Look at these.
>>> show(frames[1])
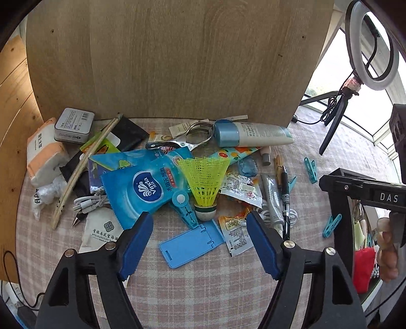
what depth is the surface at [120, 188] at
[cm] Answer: 15
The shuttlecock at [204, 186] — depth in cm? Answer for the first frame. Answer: 18
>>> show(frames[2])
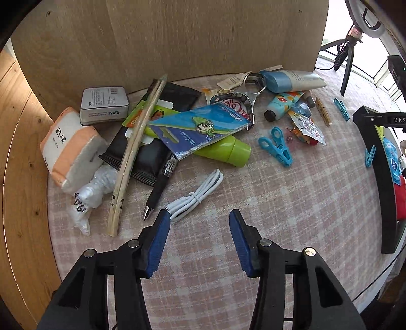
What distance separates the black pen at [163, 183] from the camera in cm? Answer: 16
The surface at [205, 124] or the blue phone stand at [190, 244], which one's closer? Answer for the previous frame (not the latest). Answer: blue phone stand at [190, 244]
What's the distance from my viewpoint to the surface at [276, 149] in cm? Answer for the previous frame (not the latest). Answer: 28
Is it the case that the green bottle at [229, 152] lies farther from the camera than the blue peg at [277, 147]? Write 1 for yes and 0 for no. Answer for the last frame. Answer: 0
